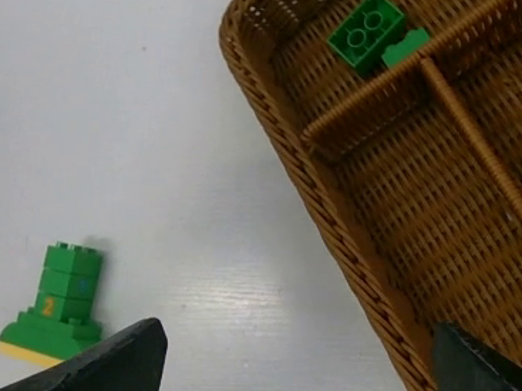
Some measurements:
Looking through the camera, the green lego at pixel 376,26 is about 38 centimetres away.
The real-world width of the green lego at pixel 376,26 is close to 5 centimetres.
